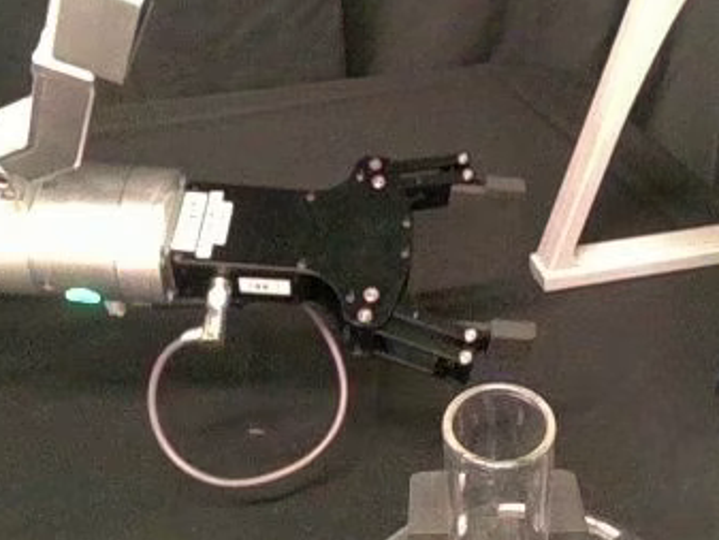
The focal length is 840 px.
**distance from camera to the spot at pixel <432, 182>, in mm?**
373 mm from the camera.

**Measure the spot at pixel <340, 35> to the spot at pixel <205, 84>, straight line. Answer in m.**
They're about 0.127 m apart.

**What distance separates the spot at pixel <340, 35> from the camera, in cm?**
It's 74.8 cm away.

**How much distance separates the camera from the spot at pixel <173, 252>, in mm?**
I'd estimate 341 mm.

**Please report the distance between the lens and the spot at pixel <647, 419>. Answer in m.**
The depth is 0.422 m.

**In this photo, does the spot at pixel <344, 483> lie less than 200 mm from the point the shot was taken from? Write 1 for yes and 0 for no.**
0

